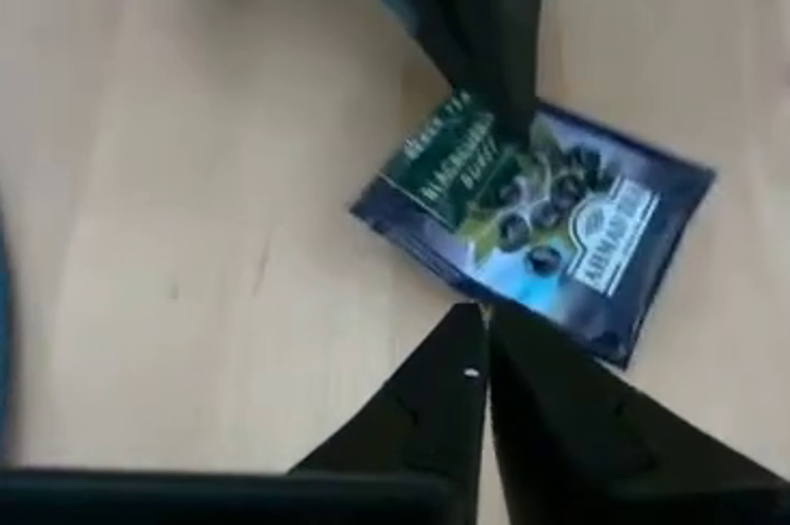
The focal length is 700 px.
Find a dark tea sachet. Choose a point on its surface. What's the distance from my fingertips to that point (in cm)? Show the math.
Where the fingertips would meet: at (467, 337), depth ≈ 11.0 cm
Dark tea sachet: at (541, 222), depth ≈ 18.4 cm
Forward = object depth - fingertip depth = 18.4 - 11.0 = 7.4 cm
Right of the fingertips ≈ 2.6 cm
Down from the fingertips ≈ -1.7 cm
Distance = sqrt(forward^2 + right^2 + down^2) = sqrt(7.4^2 + 2.6^2 + (-1.7)^2) = 8.0 cm
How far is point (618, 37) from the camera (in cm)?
20.9
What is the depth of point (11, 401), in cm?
18.3
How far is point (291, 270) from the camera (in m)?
0.19
